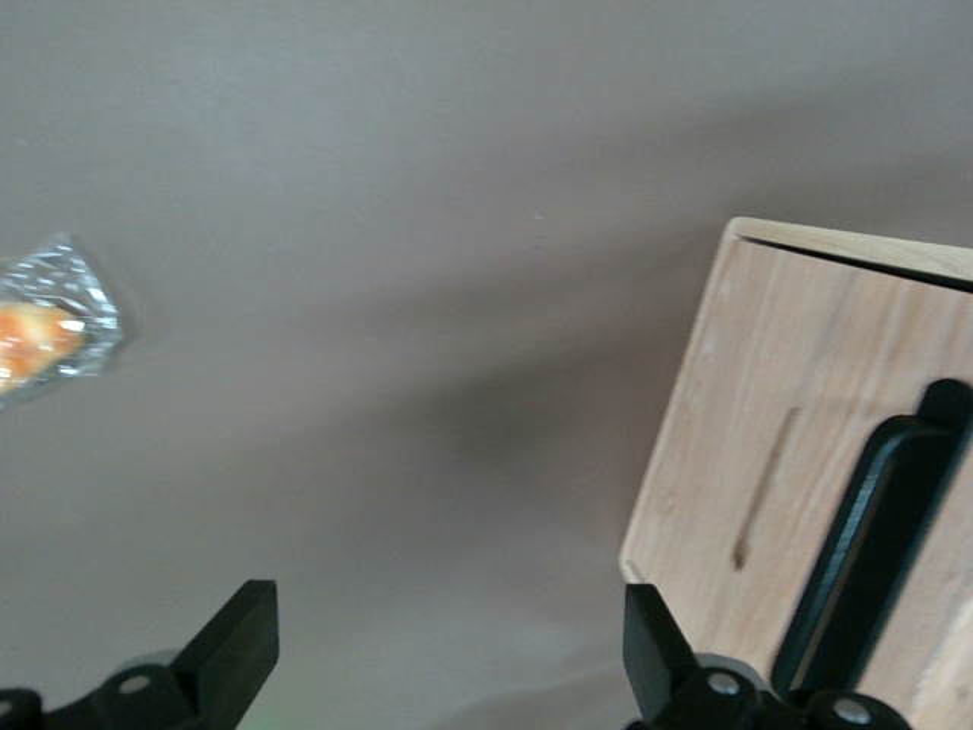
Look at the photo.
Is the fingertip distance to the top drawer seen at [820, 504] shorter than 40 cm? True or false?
True

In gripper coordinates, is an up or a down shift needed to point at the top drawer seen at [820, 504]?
Down

